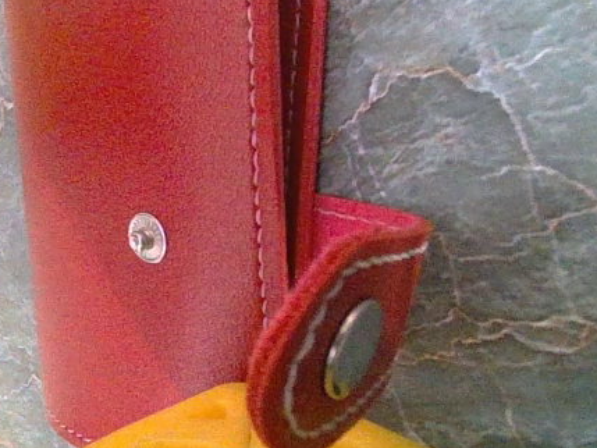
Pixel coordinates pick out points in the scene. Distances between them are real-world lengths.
the spot at column 277, row 29 to the spot at column 224, row 320 straight line: 0.045m
the spot at column 368, row 39 to the spot at column 258, row 191 straight line: 0.027m
the spot at column 78, row 434 to the spot at column 529, row 263 straight line: 0.100m
